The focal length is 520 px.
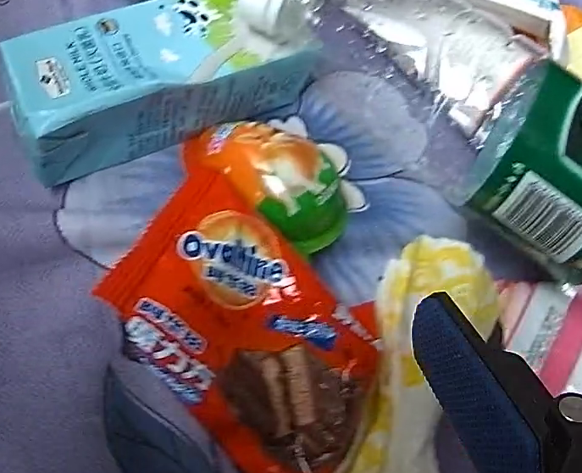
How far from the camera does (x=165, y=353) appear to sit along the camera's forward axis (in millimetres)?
136

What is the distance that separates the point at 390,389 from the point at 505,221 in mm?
65

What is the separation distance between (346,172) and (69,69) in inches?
4.84

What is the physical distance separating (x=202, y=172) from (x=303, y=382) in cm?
7.7

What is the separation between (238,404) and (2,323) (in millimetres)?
91

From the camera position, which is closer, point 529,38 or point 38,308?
point 38,308

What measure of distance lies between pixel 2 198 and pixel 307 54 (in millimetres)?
137

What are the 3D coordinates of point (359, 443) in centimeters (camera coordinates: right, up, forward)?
(2.4, -6.6, 15.7)

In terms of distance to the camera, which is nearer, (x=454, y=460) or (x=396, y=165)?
(x=454, y=460)

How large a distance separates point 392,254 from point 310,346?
7.3 cm

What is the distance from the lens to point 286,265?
16.2 centimetres

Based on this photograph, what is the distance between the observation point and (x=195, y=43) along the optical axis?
0.187 meters

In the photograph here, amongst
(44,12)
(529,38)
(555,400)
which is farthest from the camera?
(44,12)

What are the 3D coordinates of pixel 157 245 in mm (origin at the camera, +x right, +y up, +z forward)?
(-38, -3, 147)

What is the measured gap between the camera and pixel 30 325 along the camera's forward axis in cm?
16.6

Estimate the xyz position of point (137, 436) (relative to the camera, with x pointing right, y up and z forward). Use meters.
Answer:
(-0.049, -0.069, 0.162)

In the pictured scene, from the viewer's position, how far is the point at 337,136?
0.233m

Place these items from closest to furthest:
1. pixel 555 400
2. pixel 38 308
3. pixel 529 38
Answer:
pixel 555 400 → pixel 38 308 → pixel 529 38

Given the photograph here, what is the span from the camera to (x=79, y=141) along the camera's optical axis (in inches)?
6.79

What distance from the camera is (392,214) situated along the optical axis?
0.728 feet

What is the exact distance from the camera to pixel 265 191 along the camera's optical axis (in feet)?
0.590

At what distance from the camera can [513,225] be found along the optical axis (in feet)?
0.529

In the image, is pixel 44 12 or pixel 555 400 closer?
pixel 555 400
